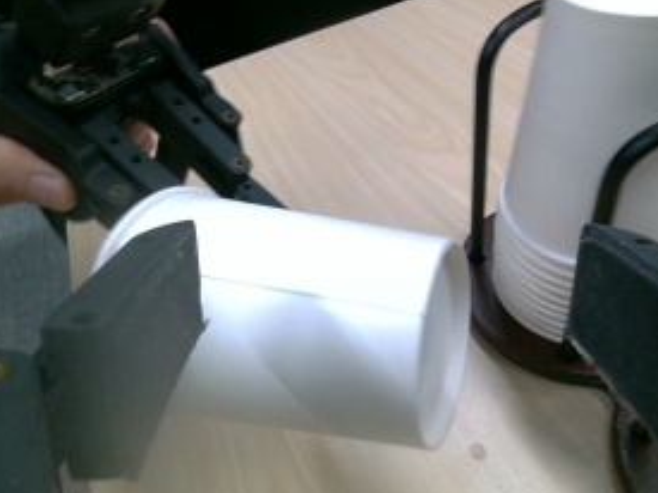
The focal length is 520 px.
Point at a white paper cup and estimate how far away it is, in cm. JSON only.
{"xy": [331, 352], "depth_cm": 12.1}
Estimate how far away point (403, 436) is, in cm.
12.7
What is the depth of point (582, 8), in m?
0.145
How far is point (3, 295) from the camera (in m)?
1.231
